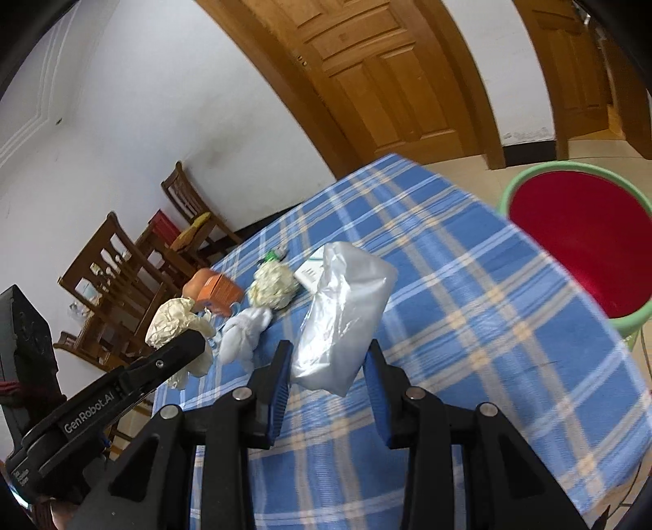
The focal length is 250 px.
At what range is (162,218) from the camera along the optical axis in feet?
6.15

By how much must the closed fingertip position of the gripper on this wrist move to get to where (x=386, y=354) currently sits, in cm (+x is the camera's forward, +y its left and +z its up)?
(5.7, -4.5, -1.8)

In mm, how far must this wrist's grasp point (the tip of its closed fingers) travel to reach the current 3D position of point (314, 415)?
88

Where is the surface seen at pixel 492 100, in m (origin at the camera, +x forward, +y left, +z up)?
(0.731, -0.769, 0.851)

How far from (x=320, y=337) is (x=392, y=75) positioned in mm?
1472

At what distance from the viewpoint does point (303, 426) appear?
0.589 ft

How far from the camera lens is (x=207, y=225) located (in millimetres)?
1669

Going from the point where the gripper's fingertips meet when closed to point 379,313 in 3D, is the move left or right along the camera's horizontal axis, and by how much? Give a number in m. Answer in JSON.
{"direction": "right", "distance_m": 0.022}

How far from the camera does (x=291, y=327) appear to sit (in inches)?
10.36

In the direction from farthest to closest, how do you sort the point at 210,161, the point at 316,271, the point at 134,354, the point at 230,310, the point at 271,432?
the point at 210,161, the point at 134,354, the point at 230,310, the point at 316,271, the point at 271,432

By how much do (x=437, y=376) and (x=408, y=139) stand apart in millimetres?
1505

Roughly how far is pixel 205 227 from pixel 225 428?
1867 millimetres

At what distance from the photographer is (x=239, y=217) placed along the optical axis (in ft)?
6.16

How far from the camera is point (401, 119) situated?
117.3cm

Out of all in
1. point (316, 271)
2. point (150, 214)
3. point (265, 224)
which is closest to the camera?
point (316, 271)

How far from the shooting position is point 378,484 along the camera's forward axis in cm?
12.2

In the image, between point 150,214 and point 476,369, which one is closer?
point 476,369

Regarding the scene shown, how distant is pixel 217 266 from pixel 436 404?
514 mm

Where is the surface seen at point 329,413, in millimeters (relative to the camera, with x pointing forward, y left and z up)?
(177, -2, -101)

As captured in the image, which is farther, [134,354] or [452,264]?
[134,354]

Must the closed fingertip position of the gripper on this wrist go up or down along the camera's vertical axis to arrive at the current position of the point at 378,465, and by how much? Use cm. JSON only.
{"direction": "down", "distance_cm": 8.4}

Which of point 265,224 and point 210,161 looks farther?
point 265,224

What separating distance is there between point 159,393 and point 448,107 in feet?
5.39

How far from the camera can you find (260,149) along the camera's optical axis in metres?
1.34

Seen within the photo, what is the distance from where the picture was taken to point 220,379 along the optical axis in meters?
0.27

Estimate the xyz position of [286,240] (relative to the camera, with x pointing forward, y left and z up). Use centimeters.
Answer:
(40.1, 6.5, 7.0)

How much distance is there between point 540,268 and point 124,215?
11.424ft
